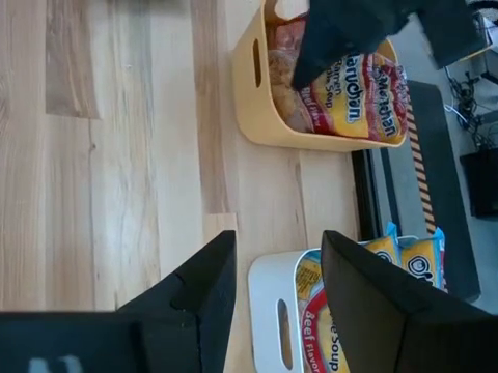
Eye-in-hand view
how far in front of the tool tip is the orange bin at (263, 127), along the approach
0.23 m

